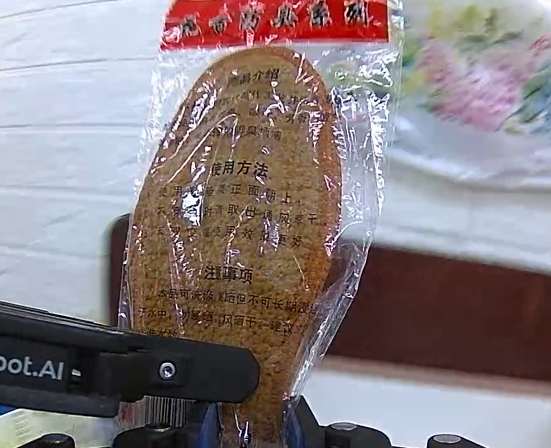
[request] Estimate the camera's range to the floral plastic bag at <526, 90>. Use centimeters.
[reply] 38.2 centimeters
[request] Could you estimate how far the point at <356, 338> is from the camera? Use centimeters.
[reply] 45.1 centimeters
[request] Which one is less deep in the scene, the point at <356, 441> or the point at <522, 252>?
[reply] the point at <356, 441>
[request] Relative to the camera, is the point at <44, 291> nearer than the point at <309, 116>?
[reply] no
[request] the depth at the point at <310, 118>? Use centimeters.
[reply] 14.4 centimeters
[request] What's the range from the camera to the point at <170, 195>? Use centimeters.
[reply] 15.2 centimeters
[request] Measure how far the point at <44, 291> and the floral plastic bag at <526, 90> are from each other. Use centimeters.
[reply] 57.1 centimeters
